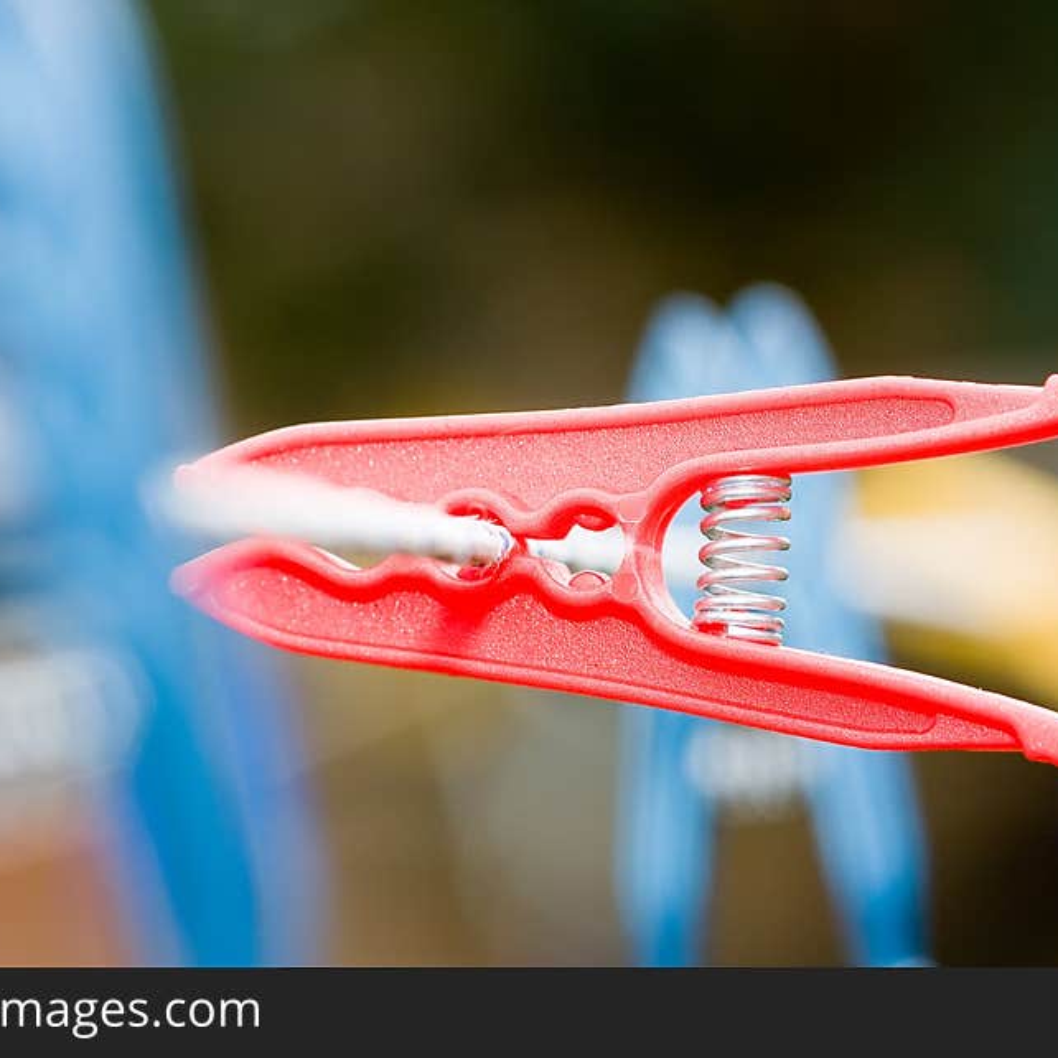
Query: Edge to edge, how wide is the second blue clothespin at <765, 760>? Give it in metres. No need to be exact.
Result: 0.03 m
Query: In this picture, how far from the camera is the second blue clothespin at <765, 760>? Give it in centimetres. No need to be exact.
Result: 27 cm
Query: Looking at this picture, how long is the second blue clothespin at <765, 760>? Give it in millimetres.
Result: 81 mm
